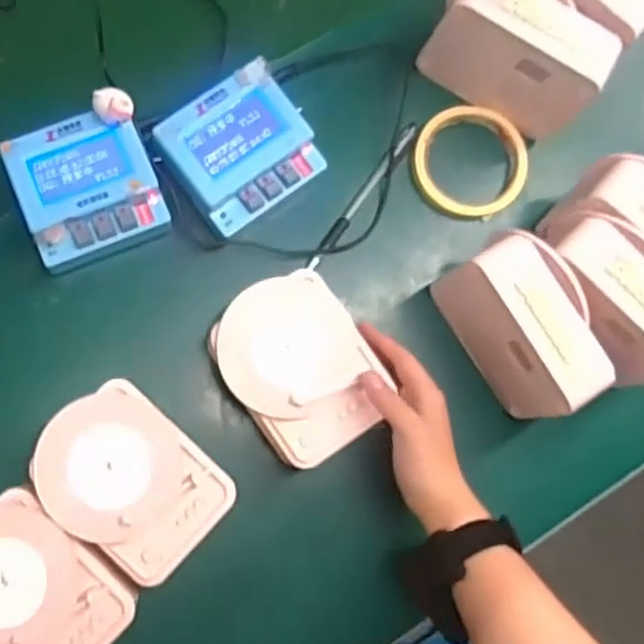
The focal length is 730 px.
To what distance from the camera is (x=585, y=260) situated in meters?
0.54

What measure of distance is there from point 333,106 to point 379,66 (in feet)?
0.16

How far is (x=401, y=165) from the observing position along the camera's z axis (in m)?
0.62

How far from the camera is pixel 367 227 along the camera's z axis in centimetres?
60.7

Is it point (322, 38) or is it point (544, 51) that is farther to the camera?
point (322, 38)

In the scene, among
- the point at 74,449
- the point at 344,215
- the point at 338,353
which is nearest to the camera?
the point at 74,449

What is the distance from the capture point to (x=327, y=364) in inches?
21.18

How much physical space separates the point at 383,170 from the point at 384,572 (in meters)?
0.33

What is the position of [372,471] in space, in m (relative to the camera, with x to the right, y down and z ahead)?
(0.040, 0.122, 0.601)

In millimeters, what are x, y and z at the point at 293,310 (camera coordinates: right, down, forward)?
(-22, -8, 540)

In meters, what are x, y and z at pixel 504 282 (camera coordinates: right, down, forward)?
(0.123, -0.027, 0.523)

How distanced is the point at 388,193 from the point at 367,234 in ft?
0.13

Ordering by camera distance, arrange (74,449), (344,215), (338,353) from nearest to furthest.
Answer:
(74,449) → (338,353) → (344,215)

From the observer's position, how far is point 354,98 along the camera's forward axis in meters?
0.62

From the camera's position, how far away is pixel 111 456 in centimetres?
50.0

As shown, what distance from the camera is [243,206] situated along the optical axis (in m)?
0.56

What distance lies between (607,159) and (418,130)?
0.14 metres

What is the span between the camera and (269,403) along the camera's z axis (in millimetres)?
527

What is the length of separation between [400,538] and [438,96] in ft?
1.19

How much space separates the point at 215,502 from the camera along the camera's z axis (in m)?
0.51

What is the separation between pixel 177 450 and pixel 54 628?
5.77 inches

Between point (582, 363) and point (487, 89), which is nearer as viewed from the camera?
point (582, 363)

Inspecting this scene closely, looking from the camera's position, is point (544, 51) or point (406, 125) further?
point (406, 125)
